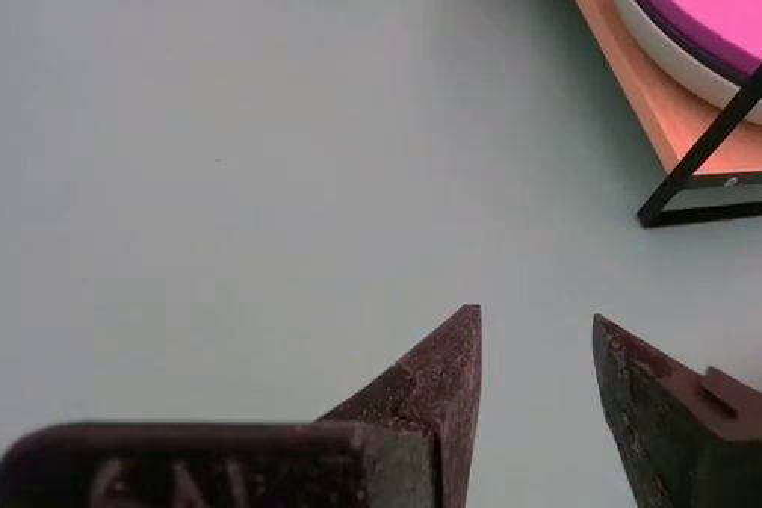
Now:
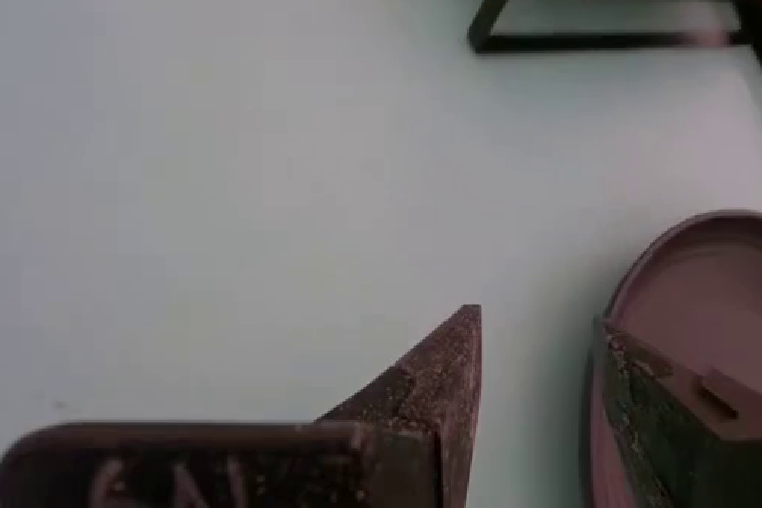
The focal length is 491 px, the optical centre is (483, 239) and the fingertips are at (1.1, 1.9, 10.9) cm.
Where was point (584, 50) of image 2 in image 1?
[725, 220]
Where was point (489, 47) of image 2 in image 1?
[655, 223]
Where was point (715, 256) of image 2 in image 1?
out of view
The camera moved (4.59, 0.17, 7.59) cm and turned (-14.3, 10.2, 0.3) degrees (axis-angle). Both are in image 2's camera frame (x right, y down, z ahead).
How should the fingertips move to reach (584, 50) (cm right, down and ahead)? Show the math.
Match in image 1: (725, 220)
Lens distortion: small
With the camera's turn undone = (725, 220) rotated by (14.3, -10.2, -0.3) degrees = (631, 98)
Shift in y = 98 − 50 = 48 px
Pixels from centre = 98 − 239 = -141 px
Depth = (focal length × move down − pixels from centre × move ahead) / shift = (491 × 0.17 − (-141) × 7.59) / 48 = (83.47 − (-1070.19)) / 48 = 1153.66 / 48 = 24.0 cm
Right of the camera = (x − centre x) × depth / focal length = (584 − 483) × 24.0 / 491 = 4.9 cm
Down from the camera = (y − centre y) × depth / focal length = (50 − 239) × 24.0 / 491 = -9.2 cm
From the fingertips = (right, down, depth) − fingertips = (4.9, -9.2, 24.0) − (1.1, 1.9, 10.9) = (3.8, -11.1, 13.1) cm
Would the fingertips close on that exact spot? no
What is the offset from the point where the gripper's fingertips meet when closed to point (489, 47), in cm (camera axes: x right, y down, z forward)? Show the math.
Match in image 1: (655, 223)
Lens distortion: small
With the camera's turn undone = (655, 223) rotated by (14.3, -10.2, -0.3) degrees = (566, 99)
Shift in x = 566 − 489 = 77 px
Pixels from centre = 566 − 483 = 83 px
Depth = (focal length × move right − pixels from centre × move ahead) / shift = (491 × 4.59 − 83 × 7.59) / 77 = (2253.69 − 629.97) / 77 = 1623.72 / 77 = 21.1 cm
Right of the camera = (x − centre x) × depth / focal length = (489 − 483) × 21.1 / 491 = 0.3 cm
Down from the camera = (y − centre y) × depth / focal length = (47 − 239) × 21.1 / 491 = -8.3 cm
From the fingertips = (right, down, depth) − fingertips = (0.3, -8.3, 21.1) − (1.1, 1.9, 10.9) = (-0.8, -10.2, 10.2) cm
Would the fingertips close on that exact spot? no
